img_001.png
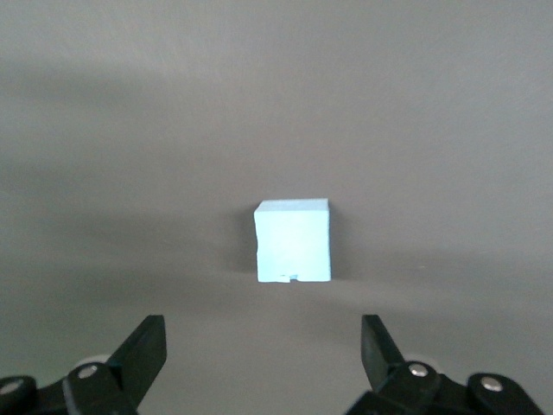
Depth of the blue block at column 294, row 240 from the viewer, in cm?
approx. 27.4 cm

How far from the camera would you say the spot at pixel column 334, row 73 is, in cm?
approx. 30.4 cm

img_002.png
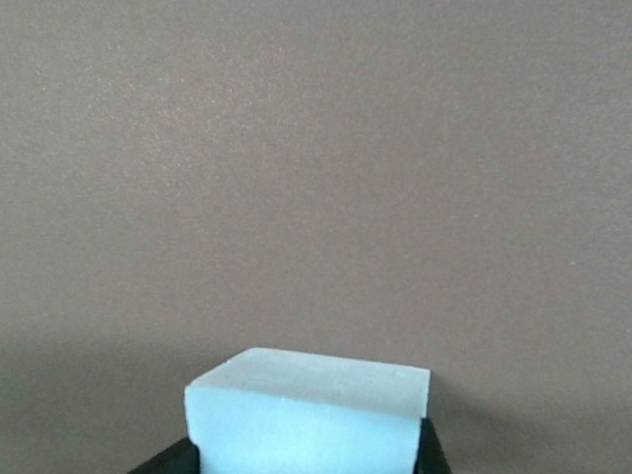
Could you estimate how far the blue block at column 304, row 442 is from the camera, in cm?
approx. 13.7 cm

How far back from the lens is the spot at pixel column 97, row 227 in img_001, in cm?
approx. 34.5 cm

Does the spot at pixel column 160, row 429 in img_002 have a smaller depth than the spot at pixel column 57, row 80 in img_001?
yep

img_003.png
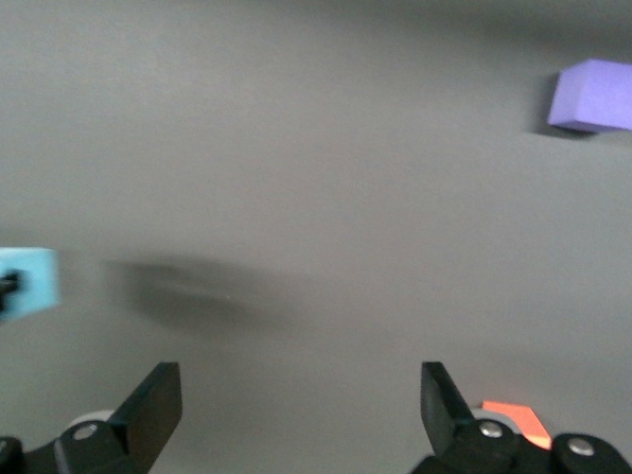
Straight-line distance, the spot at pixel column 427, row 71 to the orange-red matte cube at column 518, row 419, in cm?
approx. 43.5 cm

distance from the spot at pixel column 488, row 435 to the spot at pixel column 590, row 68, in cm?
approx. 43.3 cm

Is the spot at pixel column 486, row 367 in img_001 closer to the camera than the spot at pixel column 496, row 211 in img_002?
nope

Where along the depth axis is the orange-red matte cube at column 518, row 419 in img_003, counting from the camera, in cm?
approx. 50.3 cm

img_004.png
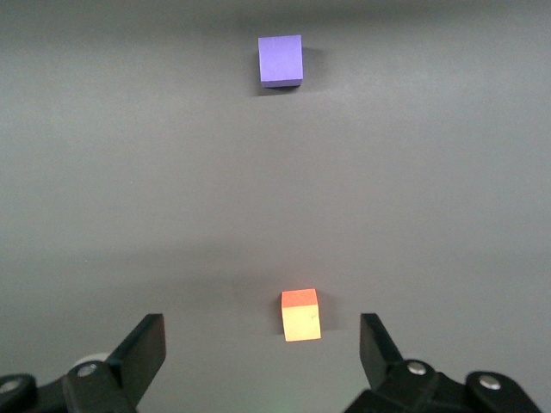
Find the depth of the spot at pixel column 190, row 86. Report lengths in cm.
approx. 53.9 cm

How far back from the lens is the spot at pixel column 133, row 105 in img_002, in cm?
approx. 20.3 cm

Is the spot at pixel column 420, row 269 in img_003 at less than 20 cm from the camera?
nope

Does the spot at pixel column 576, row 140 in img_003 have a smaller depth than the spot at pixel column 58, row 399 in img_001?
nope

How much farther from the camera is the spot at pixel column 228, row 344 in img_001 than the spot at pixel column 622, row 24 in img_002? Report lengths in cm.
18.4 cm

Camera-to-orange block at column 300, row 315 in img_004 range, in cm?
approx. 55.2 cm

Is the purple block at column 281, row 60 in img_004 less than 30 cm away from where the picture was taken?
nope

